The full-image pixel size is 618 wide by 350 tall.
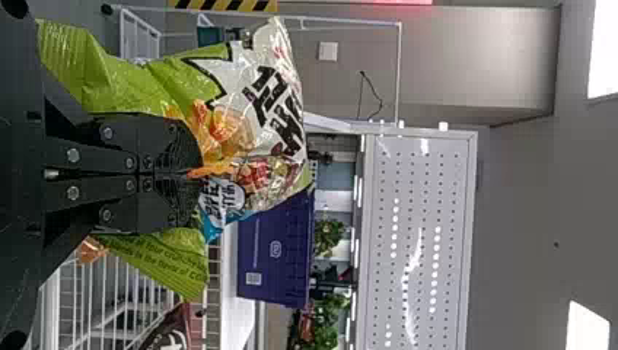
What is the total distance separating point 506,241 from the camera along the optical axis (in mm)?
2518

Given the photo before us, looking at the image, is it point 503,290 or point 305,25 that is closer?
point 305,25

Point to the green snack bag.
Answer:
[163,88]

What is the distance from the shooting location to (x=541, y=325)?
205.6 cm

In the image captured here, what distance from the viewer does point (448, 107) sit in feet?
7.04

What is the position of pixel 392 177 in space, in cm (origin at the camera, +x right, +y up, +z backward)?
(14.7, -0.6, -55.4)

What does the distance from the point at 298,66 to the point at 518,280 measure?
2256mm

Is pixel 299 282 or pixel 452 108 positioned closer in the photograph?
pixel 299 282

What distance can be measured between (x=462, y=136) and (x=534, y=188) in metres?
2.14

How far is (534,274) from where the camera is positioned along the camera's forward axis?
2165mm

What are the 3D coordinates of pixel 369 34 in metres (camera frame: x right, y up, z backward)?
(0.409, 0.947, -2.134)

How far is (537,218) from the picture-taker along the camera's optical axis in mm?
2169

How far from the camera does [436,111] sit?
2285mm

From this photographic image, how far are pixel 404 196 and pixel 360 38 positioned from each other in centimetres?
186.2

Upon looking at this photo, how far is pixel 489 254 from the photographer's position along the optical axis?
276.2 cm

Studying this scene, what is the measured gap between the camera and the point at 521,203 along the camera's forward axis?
2.36 metres

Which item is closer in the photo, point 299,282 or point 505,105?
point 299,282

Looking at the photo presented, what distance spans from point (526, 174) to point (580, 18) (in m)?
1.03
